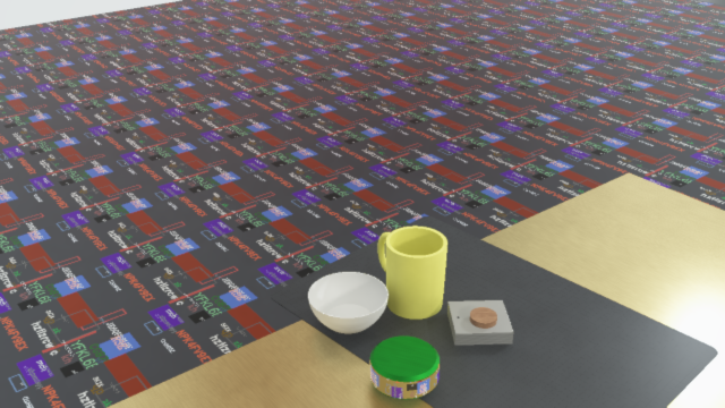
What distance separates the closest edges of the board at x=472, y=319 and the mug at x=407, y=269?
Roughly 11 millimeters
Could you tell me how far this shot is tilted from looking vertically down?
Roughly 62°
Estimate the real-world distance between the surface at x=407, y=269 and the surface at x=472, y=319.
Roughly 108 millimeters
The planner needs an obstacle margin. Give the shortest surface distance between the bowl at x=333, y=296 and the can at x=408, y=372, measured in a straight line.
Roughly 44 millimeters
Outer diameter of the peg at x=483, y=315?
Roughly 36 millimeters
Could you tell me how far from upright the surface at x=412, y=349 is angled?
Roughly 90°
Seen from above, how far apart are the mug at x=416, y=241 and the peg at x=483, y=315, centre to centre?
Roughly 110 millimeters
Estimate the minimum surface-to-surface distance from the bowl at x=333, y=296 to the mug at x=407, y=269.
Roughly 6 millimeters
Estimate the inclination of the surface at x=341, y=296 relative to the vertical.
Roughly 38°
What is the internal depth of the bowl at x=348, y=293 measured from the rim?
Roughly 40 millimeters
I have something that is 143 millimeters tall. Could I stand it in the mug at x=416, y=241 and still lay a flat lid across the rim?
No
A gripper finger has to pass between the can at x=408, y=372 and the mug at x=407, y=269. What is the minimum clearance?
Roughly 79 millimeters
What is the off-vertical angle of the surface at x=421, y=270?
Roughly 1°
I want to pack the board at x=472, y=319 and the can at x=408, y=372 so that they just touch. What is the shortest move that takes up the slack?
Roughly 52 millimeters
